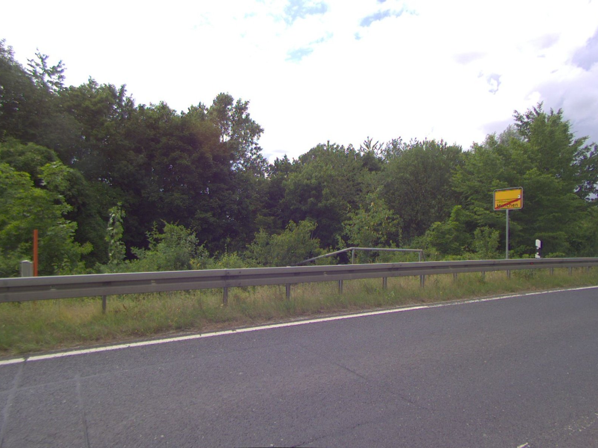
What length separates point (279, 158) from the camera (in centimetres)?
3540

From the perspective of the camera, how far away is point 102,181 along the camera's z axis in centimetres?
2325

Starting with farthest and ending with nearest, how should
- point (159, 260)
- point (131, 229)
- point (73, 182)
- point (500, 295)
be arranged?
point (131, 229) → point (73, 182) → point (159, 260) → point (500, 295)

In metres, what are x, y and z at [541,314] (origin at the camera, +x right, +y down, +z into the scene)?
(4.37, 1.58, 6.90)

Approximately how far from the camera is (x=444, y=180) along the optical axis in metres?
26.7

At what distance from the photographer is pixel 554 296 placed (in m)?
8.96

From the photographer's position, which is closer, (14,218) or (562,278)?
(14,218)

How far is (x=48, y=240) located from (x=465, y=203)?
2082 cm

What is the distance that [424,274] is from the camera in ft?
35.7

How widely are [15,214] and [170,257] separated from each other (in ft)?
14.6

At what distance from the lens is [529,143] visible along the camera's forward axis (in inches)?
768

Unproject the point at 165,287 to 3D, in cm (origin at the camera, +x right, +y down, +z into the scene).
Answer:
(-210, 96, 565)

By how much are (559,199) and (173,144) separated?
23087mm

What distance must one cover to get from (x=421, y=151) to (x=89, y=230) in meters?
21.2

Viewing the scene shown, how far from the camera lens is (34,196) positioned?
30.6 ft

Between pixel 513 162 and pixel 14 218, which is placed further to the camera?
pixel 513 162

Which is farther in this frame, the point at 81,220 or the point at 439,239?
the point at 81,220

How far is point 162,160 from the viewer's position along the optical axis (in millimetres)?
25044

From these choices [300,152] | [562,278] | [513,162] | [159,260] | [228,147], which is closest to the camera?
[159,260]

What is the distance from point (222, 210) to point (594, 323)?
2335cm

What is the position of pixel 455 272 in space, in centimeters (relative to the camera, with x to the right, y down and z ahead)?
(443, 133, 1072)

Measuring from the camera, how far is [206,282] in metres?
6.03

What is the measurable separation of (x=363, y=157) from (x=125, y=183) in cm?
2169
